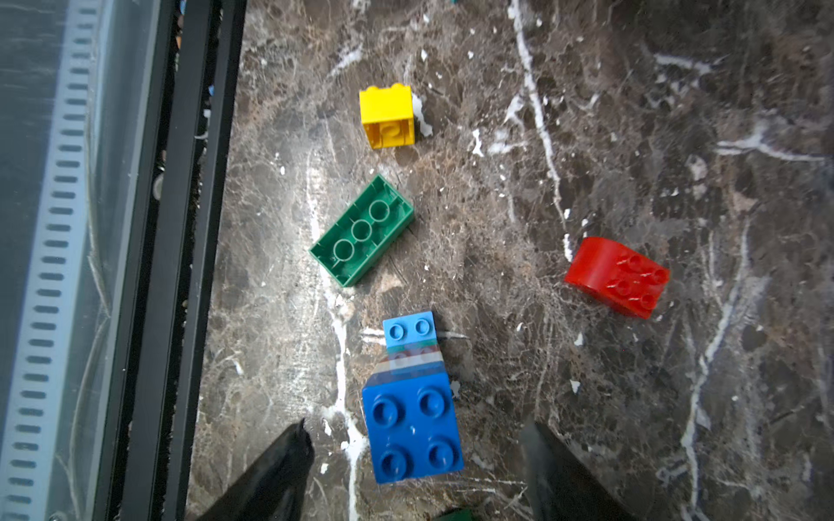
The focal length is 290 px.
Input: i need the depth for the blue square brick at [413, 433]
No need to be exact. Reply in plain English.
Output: Approximately 4 in.
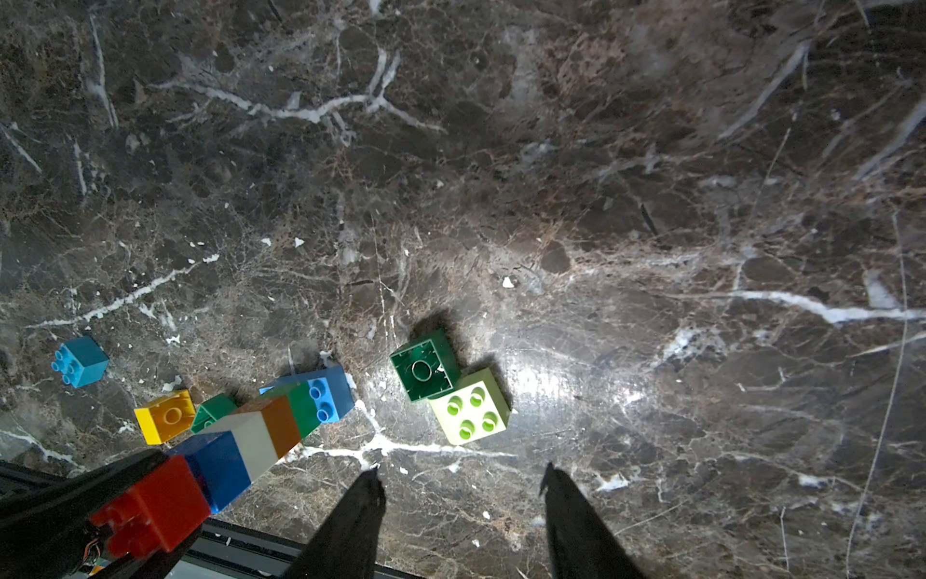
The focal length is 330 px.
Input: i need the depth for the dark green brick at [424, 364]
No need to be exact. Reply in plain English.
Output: Approximately 8 in.
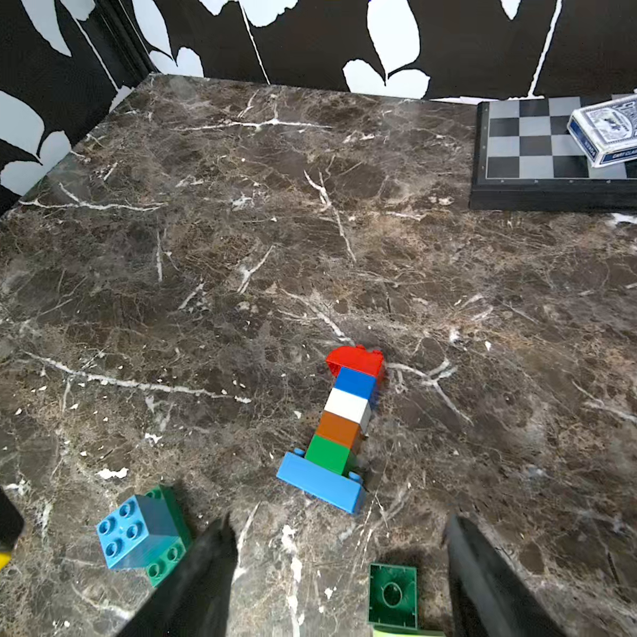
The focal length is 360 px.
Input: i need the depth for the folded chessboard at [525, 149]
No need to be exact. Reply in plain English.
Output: Approximately 15 in.
